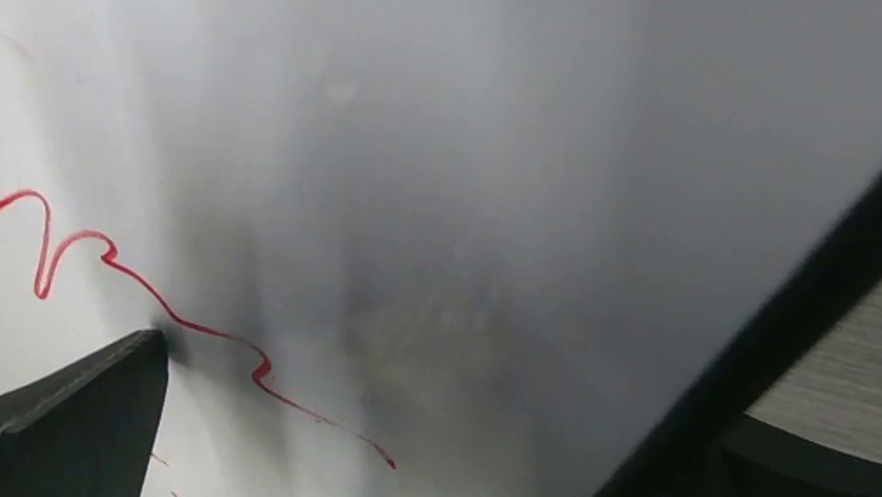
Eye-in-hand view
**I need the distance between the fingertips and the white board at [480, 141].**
0.083 meters

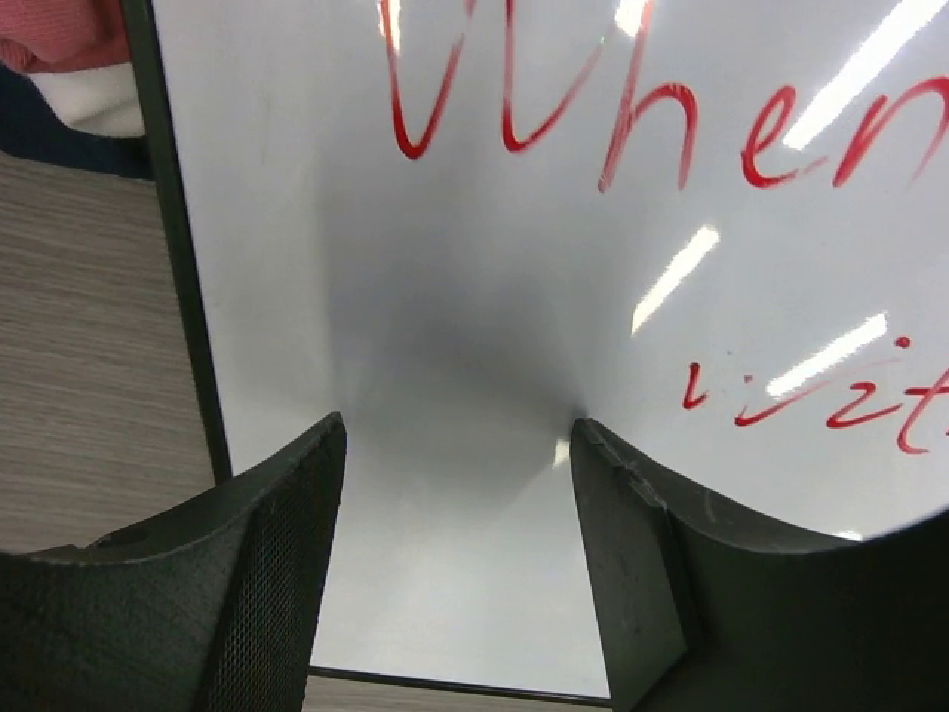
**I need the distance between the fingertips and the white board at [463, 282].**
0.041 meters

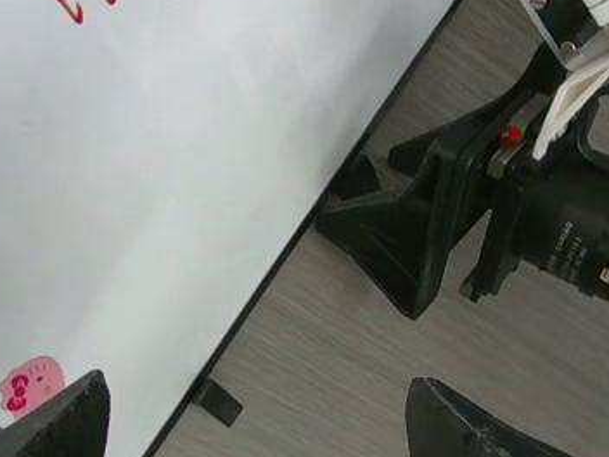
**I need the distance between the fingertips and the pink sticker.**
0.122 meters

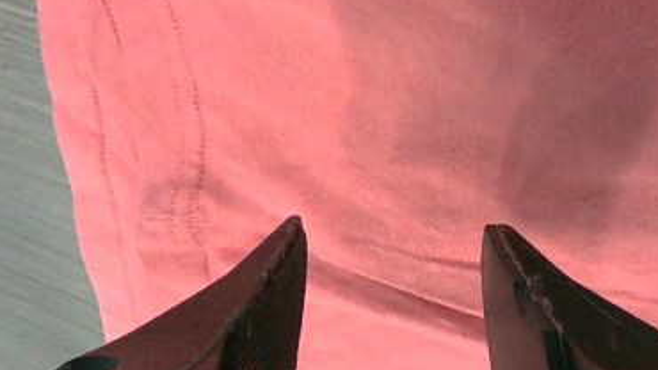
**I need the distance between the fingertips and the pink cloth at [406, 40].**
0.042 meters

